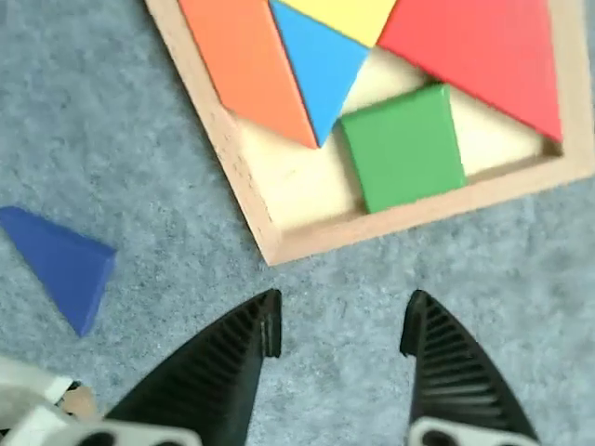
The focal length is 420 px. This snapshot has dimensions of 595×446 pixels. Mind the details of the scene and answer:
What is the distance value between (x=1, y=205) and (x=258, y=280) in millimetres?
107

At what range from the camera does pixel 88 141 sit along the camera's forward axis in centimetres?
15.5

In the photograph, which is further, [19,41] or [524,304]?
[524,304]

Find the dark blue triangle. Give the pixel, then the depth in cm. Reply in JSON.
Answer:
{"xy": [60, 265], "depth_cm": 16.9}

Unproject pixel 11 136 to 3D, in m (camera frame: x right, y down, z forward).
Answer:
(-0.110, -0.032, 0.155)

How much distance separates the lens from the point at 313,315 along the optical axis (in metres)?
0.183

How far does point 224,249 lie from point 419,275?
0.081 m

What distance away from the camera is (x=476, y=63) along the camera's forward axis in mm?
130

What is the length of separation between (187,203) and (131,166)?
24mm

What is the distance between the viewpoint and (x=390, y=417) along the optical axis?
0.680ft

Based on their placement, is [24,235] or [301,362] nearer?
[24,235]

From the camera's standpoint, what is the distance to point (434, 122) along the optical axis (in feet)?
0.451

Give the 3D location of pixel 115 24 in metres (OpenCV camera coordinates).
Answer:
(-0.063, -0.065, 0.138)

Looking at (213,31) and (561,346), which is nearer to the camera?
(213,31)

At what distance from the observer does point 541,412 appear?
0.659 feet

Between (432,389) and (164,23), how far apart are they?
0.126 metres

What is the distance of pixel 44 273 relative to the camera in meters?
0.170

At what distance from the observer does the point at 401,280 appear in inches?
6.83

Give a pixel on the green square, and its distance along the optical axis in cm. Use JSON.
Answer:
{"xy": [404, 146], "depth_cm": 14.1}
